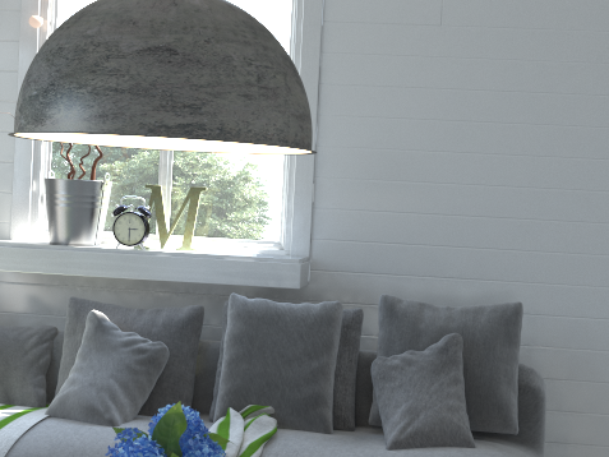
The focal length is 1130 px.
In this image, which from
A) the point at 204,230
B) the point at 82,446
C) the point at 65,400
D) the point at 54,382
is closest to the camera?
the point at 82,446

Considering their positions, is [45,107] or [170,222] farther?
[170,222]

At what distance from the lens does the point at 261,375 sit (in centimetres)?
475

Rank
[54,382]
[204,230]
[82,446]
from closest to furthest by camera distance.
1. [82,446]
2. [54,382]
3. [204,230]

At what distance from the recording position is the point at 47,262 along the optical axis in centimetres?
528

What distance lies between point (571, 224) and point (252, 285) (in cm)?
151

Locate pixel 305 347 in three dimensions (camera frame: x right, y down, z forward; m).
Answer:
(0.01, 0.50, 4.78)

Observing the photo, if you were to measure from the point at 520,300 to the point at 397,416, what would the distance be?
1063mm

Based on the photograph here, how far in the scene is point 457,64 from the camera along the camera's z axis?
208 inches

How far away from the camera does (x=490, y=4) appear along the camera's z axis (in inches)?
208

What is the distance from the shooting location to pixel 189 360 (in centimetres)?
501

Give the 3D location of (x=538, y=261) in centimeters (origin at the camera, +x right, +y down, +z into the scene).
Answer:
(109, 15, 526)

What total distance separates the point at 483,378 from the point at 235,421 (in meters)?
1.06

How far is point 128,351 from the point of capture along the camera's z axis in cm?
486

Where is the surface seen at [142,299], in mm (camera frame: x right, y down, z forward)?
(-785, 344, 5524)

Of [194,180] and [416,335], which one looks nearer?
[416,335]

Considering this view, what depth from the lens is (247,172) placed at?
217 inches

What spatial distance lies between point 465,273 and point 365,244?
490 mm

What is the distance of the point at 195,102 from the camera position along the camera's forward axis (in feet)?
6.49

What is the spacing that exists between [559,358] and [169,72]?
12.1 feet

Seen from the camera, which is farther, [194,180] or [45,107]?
[194,180]

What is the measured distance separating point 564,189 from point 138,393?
215 cm

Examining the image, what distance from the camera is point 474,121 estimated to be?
5.30 m
